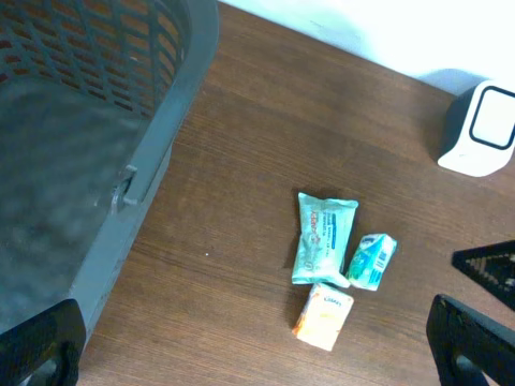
The axial distance from the jaws to the packet at column 327, row 214 is 35.7 centimetres.
To be in line with the packet at column 327, row 214, the fingertips should slide 9.7 centimetres to the right.
